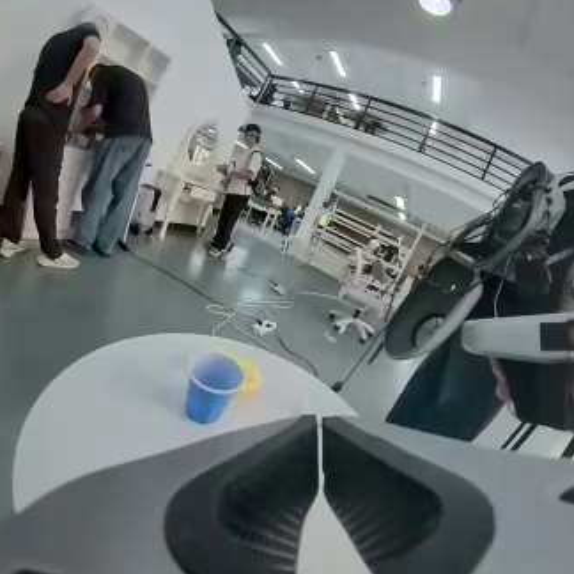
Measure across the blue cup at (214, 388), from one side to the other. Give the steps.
Physical size ≈ 6.3 cm
Opposite edges: (188, 388), (240, 388)
Size in the image = 240 - 188 = 52 px
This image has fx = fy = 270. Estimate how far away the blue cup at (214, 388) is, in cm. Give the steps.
Distance from the camera = focal length * physical size / size in the image = 270 * 6.3 / 52 = 32.7 cm
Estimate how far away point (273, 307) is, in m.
2.59
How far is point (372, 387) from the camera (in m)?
2.08
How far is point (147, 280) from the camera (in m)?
1.90
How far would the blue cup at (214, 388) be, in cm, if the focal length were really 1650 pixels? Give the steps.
Distance from the camera = focal length * physical size / size in the image = 1650 * 6.3 / 52 = 199.9 cm
